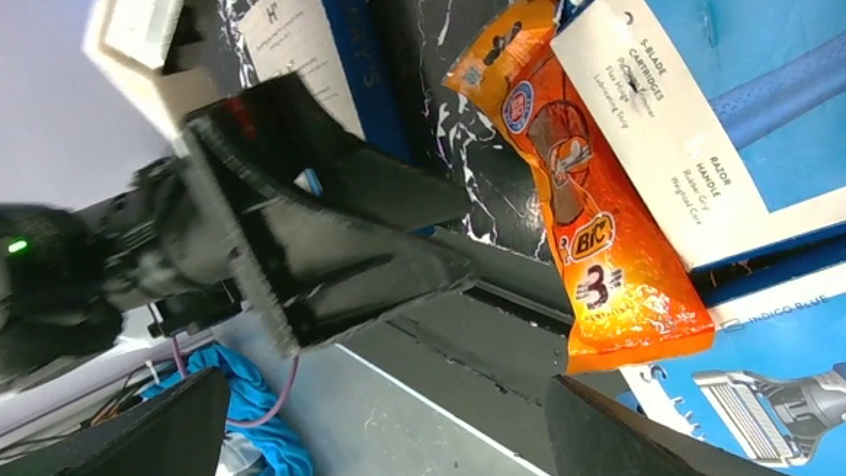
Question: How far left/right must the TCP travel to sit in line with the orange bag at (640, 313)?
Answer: 11.2 centimetres to the right

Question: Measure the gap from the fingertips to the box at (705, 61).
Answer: 16.2 centimetres

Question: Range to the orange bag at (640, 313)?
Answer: 24.6 centimetres

